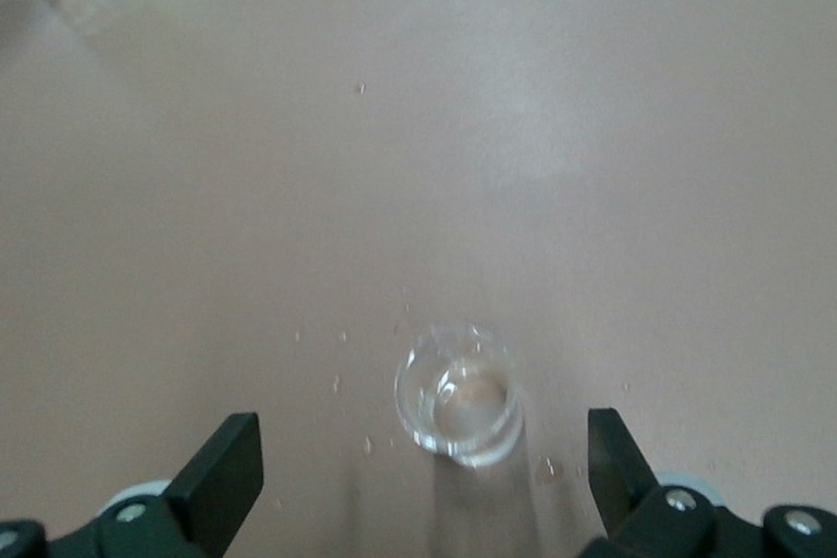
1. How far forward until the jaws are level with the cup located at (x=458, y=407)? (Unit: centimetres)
10.7 centimeters.
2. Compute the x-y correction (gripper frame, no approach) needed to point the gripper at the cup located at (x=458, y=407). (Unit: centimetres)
Move the gripper 0.9 centimeters right and 4.8 centimeters down.
